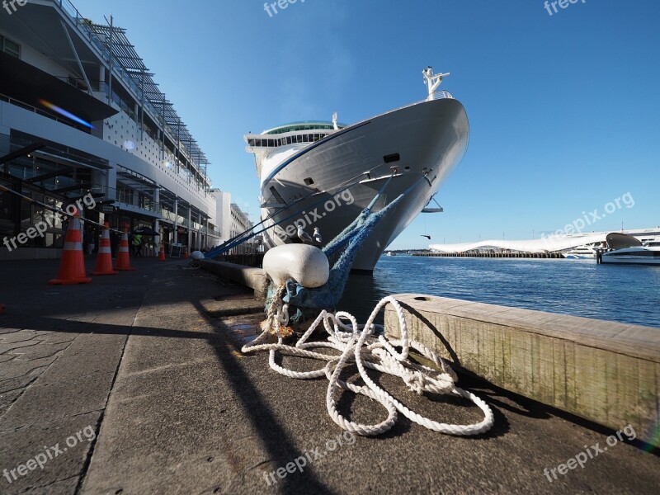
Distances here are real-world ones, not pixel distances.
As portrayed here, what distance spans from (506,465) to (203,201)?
151 ft

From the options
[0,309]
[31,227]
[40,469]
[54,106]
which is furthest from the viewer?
[54,106]

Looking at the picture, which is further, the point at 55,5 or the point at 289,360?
the point at 55,5

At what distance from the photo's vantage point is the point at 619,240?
5278 cm

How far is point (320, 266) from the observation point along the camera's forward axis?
2.57 m

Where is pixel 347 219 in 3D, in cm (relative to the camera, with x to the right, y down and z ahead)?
(72, -116, 1095)

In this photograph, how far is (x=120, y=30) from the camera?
2080 centimetres

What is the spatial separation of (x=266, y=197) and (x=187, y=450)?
14.2 metres

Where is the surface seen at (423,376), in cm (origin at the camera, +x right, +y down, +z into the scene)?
(55, 76, 158)

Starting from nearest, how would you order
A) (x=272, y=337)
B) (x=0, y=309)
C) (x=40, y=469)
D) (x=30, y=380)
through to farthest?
1. (x=40, y=469)
2. (x=30, y=380)
3. (x=272, y=337)
4. (x=0, y=309)

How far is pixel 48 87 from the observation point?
15.8 m

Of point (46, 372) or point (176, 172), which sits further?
point (176, 172)

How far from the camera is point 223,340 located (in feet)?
8.04

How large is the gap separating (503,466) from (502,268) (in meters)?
35.8

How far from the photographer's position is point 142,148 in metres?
23.8

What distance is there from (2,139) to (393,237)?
19.5m

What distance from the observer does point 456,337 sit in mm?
1756

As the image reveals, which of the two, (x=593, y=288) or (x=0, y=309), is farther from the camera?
(x=593, y=288)

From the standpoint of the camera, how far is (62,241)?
15.6 metres

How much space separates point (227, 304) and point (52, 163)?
22.0m

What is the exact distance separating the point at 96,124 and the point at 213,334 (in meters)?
23.8

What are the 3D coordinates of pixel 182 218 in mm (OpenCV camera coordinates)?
(-18577, -3695, 33969)

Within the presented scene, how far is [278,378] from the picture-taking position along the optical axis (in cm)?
177
